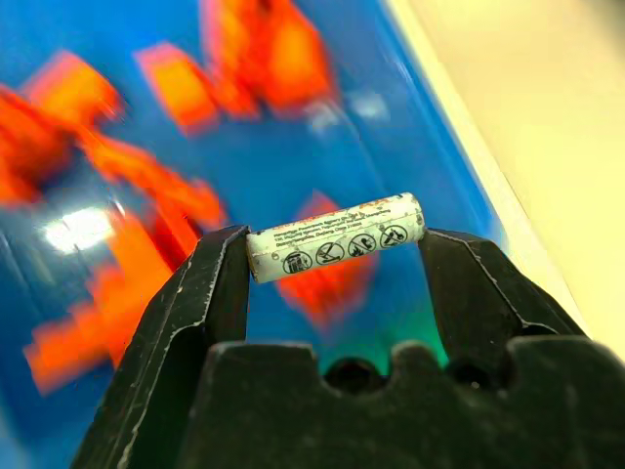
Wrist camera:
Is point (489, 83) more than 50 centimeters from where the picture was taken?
Nope

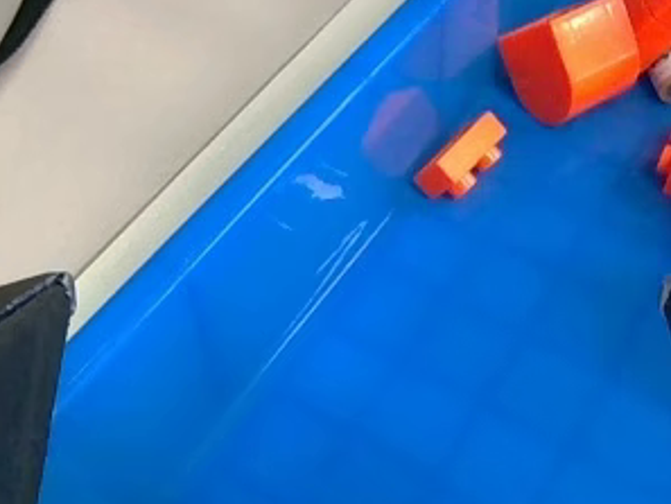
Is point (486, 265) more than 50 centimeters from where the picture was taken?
Nope

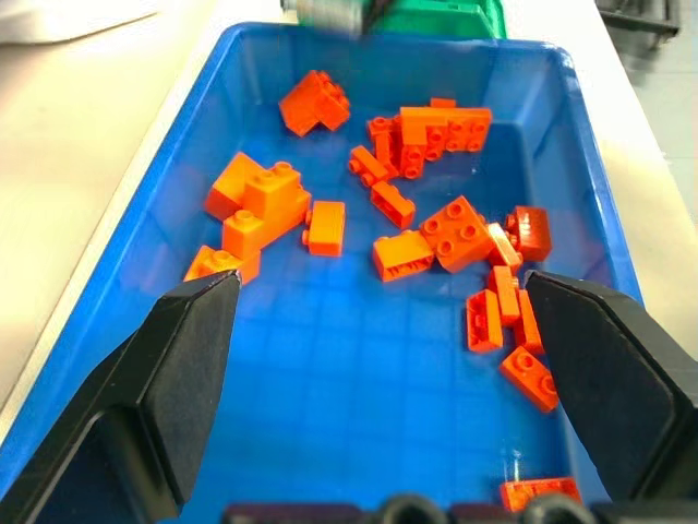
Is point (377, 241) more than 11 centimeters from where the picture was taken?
Yep

